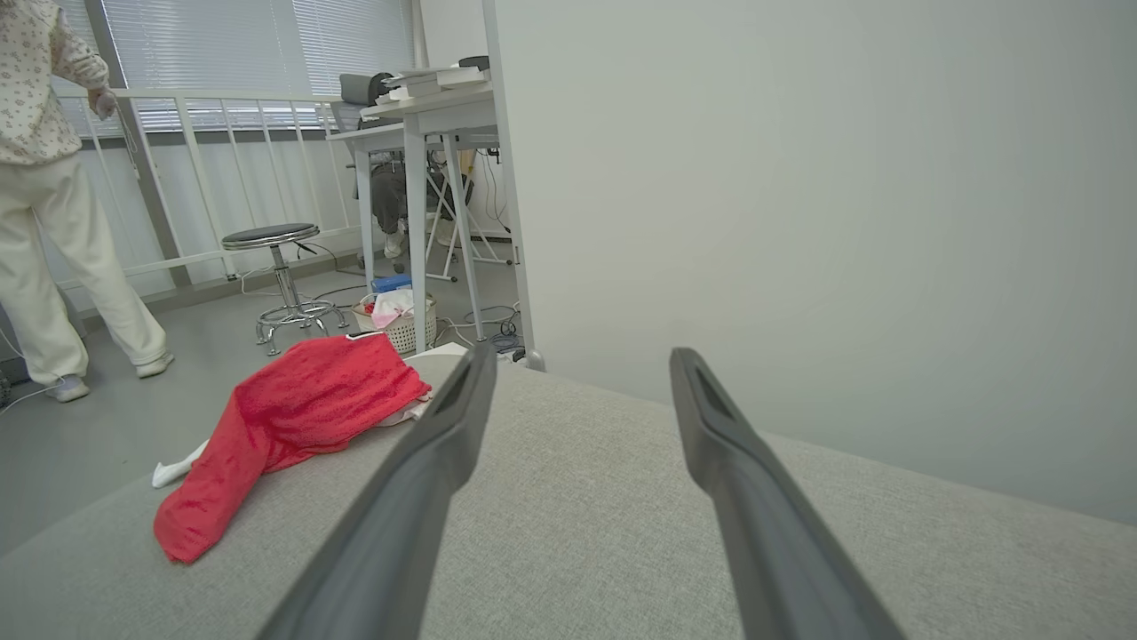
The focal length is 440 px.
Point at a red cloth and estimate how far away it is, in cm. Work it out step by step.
Position in the image: (341, 380)
Edge pixels: (237, 386), (293, 464)
Apparent span = √((293 − 237)² + (464 − 386)²) = 96 px
Real span ≈ 8.7 cm
Depth = focal length × real span ÷ apparent span = 440 × 8.7 ÷ 96 = 39.9 cm
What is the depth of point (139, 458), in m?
1.075
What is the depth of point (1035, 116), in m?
0.366
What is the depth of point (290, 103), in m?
2.623
